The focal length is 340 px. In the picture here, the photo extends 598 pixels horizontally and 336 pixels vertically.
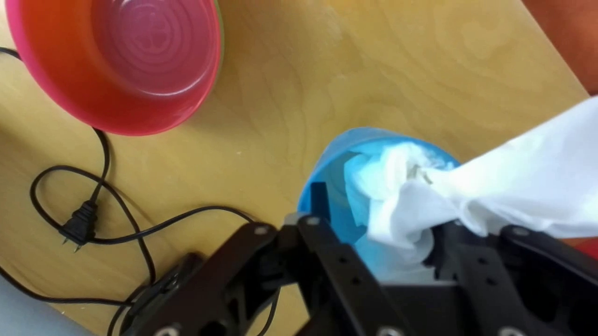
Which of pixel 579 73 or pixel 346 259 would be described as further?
pixel 579 73

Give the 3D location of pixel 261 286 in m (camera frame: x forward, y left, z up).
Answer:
(0.117, 0.014, -0.040)

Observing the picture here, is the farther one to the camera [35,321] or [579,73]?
[579,73]

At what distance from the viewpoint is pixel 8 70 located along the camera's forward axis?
0.840 feet

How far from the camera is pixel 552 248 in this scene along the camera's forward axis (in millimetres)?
109

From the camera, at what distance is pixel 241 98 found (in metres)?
0.256

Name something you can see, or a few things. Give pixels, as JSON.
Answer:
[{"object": "white tissue", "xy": [523, 182]}, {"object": "blue cup", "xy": [343, 144]}]

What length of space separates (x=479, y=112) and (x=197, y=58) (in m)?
0.205

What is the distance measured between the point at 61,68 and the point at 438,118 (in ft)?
0.841

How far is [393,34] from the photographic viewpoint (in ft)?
0.765

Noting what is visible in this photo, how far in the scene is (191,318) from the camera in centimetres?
8.1

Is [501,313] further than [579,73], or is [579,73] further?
[579,73]

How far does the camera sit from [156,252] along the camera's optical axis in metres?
0.317

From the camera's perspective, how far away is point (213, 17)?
18.6cm

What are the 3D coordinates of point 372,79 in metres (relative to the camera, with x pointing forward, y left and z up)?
(0.245, -0.051, 0.065)

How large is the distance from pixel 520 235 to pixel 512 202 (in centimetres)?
1.3

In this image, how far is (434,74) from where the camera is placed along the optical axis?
24.2cm

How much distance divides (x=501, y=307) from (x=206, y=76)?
211 mm
